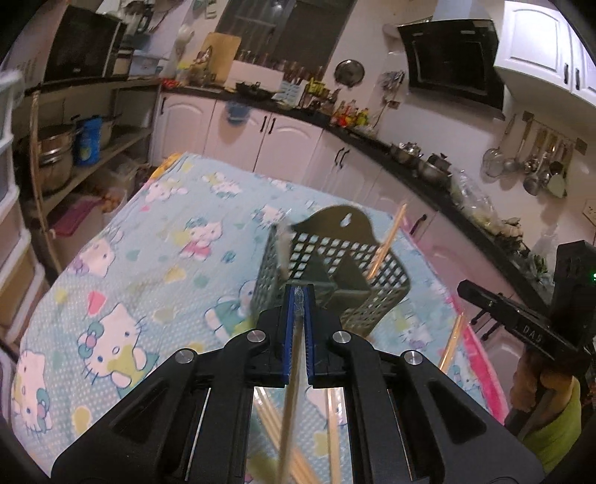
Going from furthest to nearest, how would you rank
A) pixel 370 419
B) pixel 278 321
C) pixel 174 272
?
pixel 174 272 → pixel 278 321 → pixel 370 419

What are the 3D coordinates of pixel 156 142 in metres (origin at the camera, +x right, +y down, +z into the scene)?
(-1.027, -0.689, 1.340)

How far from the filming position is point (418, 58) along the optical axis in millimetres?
1105

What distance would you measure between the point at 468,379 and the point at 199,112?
1.821 m

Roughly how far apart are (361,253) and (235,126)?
4.861 ft

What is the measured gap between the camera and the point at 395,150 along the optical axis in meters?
0.939

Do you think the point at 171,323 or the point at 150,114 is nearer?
the point at 171,323

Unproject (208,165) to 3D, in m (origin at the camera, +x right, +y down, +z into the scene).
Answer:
(-0.250, -0.202, 0.593)

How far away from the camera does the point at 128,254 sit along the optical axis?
27.1 centimetres

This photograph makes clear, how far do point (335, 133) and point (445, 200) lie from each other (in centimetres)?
99.2

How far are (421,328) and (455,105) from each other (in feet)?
4.919

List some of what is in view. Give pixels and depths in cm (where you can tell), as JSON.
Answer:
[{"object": "Hello Kitty cloth", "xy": [149, 260], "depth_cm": 28.0}, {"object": "dark green perforated basket", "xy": [375, 284]}, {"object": "green sleeve", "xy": [558, 428]}, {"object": "pale chopstick", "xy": [290, 391]}]

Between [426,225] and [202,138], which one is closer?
[426,225]

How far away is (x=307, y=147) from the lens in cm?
165.4

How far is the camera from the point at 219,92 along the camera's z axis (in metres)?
1.278

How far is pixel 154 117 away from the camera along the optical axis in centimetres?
120.3

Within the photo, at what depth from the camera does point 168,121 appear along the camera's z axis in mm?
1278

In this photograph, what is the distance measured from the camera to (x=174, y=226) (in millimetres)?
358
